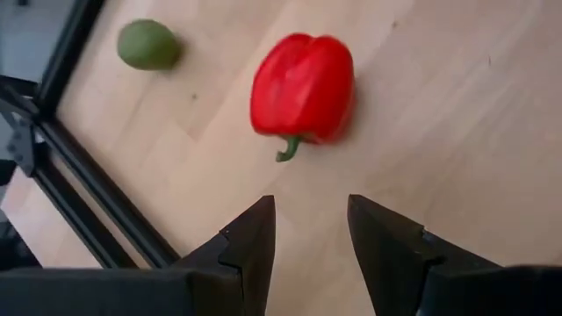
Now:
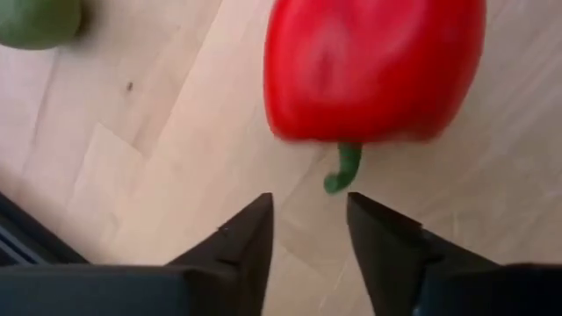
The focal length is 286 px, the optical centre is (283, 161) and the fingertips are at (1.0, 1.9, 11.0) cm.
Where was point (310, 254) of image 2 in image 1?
[293, 214]
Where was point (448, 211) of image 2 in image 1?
[381, 186]
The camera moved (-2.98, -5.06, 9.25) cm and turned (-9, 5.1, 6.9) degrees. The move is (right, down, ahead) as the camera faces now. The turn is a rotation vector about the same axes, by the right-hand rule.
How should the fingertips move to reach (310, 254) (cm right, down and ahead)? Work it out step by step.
Match in image 1: (293, 214)
Lens distortion: small
With the camera's turn undone = (293, 214) rotated by (9, -5.1, -6.9) degrees = (271, 169)
Disparity in y = 169 − 254 = -85 px
Pixels from centre = 169 − 161 = 8 px
Depth = (focal length × move down − pixels from centre × move ahead) / disparity = (286 × (-5.06) − 8 × 9.25) / (-85) = (-1447.16 − 74) / (-85) = -1521.16 / (-85) = 17.9 cm
Right of the camera = (x − centre x) × depth / focal length = (310 − 283) × 17.9 / 286 = 1.7 cm
Down from the camera = (y − centre y) × depth / focal length = (254 − 161) × 17.9 / 286 = 5.8 cm
Offset = (right, down, depth) − fingertips = (1.7, 5.8, 17.9) − (1.0, 1.9, 11.0) = (0.7, 3.9, 6.9) cm
Between the fingers? no
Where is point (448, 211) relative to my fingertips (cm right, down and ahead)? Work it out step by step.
Match in image 1: (381, 186)
Lens distortion: small
With the camera's turn undone = (381, 186) rotated by (9, -5.1, -6.9) degrees = (353, 131)
Disparity in x = 353 − 448 = -95 px
Pixels from centre = 353 − 283 = 70 px
Depth = (focal length × move right − pixels from centre × move ahead) / disparity = (286 × (-2.98) − 70 × 9.25) / (-95) = (-852.28 − 647.5) / (-95) = -1499.78 / (-95) = 15.8 cm
Right of the camera = (x − centre x) × depth / focal length = (448 − 283) × 15.8 / 286 = 9.1 cm
Down from the camera = (y − centre y) × depth / focal length = (211 − 161) × 15.8 / 286 = 2.8 cm
Offset = (right, down, depth) − fingertips = (9.1, 2.8, 15.8) − (1.0, 1.9, 11.0) = (8.1, 0.9, 4.8) cm
Between the fingers? no
